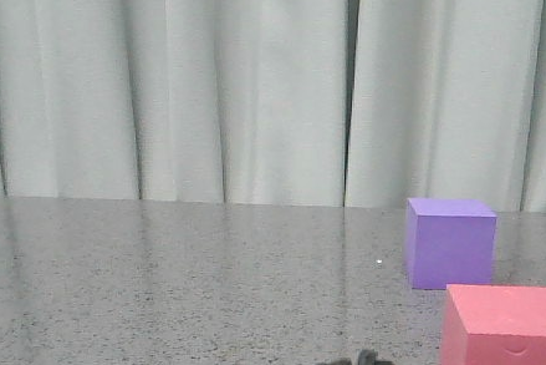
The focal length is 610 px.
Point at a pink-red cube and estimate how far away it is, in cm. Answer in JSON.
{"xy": [521, 350], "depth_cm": 26.1}
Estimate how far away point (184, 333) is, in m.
0.387
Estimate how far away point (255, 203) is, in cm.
73.1
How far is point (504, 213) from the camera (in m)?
0.721
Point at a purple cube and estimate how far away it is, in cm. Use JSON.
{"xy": [449, 233], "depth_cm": 45.9}
